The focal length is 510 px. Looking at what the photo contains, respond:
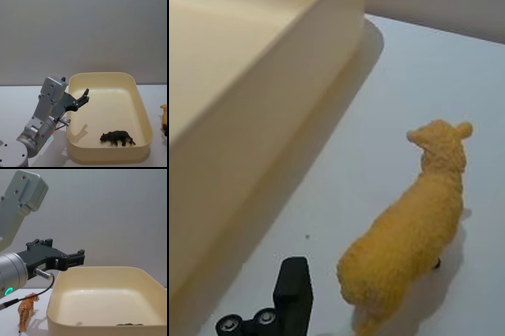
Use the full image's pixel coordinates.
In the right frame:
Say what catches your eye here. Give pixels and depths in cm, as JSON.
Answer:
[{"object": "yellow toy", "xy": [404, 230], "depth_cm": 18.1}]

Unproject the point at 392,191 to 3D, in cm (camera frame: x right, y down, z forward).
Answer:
(3.0, 1.3, 26.7)

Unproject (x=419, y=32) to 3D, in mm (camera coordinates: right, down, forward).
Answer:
(65, -105, 386)

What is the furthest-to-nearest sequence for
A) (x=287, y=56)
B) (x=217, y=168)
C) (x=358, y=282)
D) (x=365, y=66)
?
1. (x=365, y=66)
2. (x=287, y=56)
3. (x=217, y=168)
4. (x=358, y=282)

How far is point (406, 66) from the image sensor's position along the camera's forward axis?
35.5 centimetres

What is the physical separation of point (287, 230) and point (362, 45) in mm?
180

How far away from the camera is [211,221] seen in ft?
0.737

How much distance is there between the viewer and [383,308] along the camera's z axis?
0.176 meters

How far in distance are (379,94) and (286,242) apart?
0.435ft

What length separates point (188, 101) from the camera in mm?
331

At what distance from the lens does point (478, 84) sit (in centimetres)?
34.0

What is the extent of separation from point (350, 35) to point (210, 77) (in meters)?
0.098

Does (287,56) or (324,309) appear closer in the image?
(324,309)

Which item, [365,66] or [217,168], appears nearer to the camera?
[217,168]

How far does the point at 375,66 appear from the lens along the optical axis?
1.164 ft

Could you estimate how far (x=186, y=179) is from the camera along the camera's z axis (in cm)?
19.0

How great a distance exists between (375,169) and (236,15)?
19.8cm

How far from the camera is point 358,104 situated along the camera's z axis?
32.3cm
